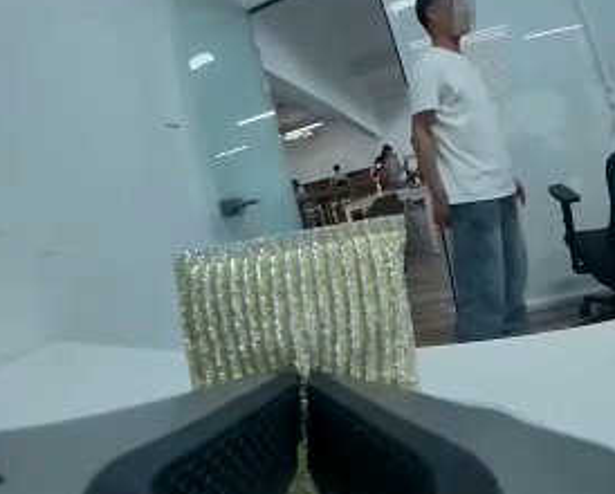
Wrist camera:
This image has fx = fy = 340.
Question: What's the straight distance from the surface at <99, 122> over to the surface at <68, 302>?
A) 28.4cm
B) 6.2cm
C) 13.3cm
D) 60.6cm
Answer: D)

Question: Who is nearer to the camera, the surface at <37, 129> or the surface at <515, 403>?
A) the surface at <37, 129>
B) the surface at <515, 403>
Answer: B)

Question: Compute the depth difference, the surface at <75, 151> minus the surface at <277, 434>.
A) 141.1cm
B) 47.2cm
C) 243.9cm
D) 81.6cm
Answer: D)

